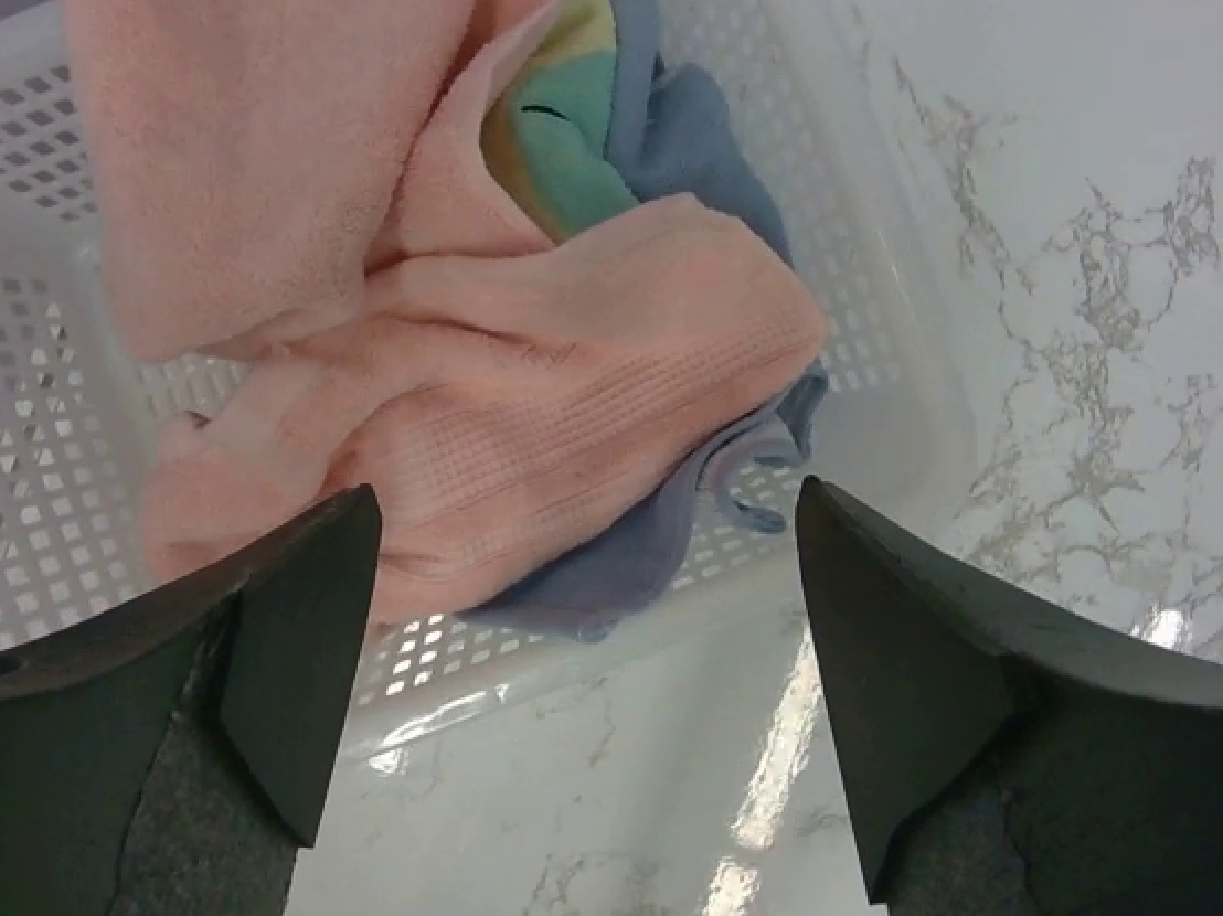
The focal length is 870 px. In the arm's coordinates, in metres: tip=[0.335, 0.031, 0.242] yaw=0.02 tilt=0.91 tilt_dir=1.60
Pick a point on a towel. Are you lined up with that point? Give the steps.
Towel: at (268, 18)
Going straight down, the gripper lands at: (595, 466)
Gap right in the image ≈ -0.092 m
Gap up in the image ≈ 0.132 m
Image right, in the arm's axes = (cos(yaw), sin(yaw)) = (cos(0.02), sin(0.02)) = (1.000, 0.020)
Image up, in the arm's axes = (-sin(yaw), cos(yaw)) = (-0.020, 1.000)
Move = gap right × image right + gap up × image up = -0.092 × (1.000, 0.020) + 0.132 × (-0.020, 1.000) = (-0.095, 0.130) m
Goal = tip + move = (0.335, 0.031) + (-0.095, 0.130) = (0.240, 0.161) m
Distance to move = √((-0.095)² + 0.130²) = 0.161 m
Lined up (within 0.02 m)? 0.161 ≥ 0.02, so no
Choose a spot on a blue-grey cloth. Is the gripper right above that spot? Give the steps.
Blue-grey cloth: at (672, 142)
Going straight down, the gripper lands at: (595, 466)
Gap right in the image ≈ 0.027 m
Gap up in the image ≈ 0.110 m
Image right, in the arm's axes = (cos(yaw), sin(yaw)) = (cos(0.02), sin(0.02)) = (1.000, 0.020)
Image up, in the arm's axes = (-sin(yaw), cos(yaw)) = (-0.020, 1.000)
Move = gap right × image right + gap up × image up = 0.027 × (1.000, 0.020) + 0.110 × (-0.020, 1.000) = (0.025, 0.111) m
Goal = tip + move = (0.335, 0.031) + (0.025, 0.111) = (0.360, 0.142) m
Distance to move = √(0.025² + 0.111²) = 0.114 m
Lined up (within 0.02 m)? 0.114 ≥ 0.02, so no
